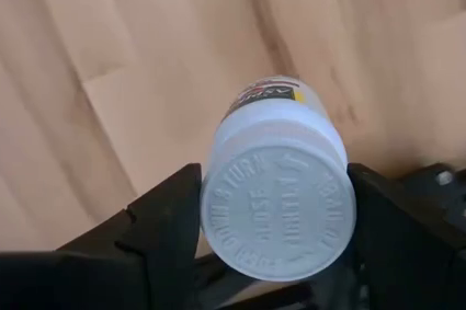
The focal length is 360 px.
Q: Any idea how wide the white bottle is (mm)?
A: approximately 37 mm
